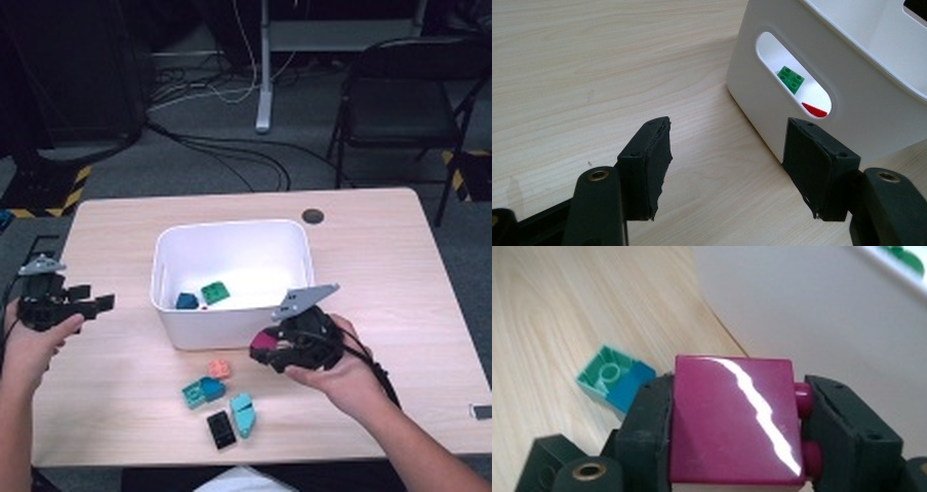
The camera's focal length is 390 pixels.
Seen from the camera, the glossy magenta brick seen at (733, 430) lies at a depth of 0.087 metres.
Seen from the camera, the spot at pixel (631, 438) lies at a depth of 0.071 metres.
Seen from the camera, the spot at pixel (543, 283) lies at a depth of 0.324 metres.
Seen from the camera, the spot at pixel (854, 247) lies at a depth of 0.111 metres.
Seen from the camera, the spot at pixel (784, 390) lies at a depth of 0.092 metres.
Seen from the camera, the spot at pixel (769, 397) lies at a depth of 0.091 metres.
